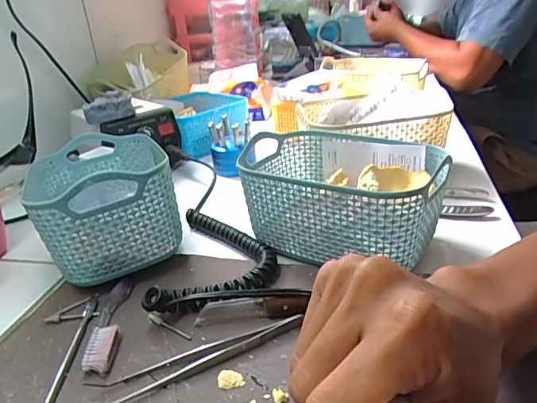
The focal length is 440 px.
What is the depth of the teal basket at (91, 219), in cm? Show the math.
Edges: (21, 203), (177, 203)
Physical size ~ 14.8 cm
Size in the image = 177 - 21 = 156 px
Distance = focal length * physical size / size in the image = 440 * 14.8 / 156 = 41.7 cm
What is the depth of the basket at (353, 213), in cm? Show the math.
Edges: (239, 177), (443, 203)
Physical size ~ 18.5 cm
Size in the image = sqrt((443 - 239)**2 + (203 - 177)**2) = 206 px
Distance = focal length * physical size / size in the image = 440 * 18.5 / 206 = 39.5 cm
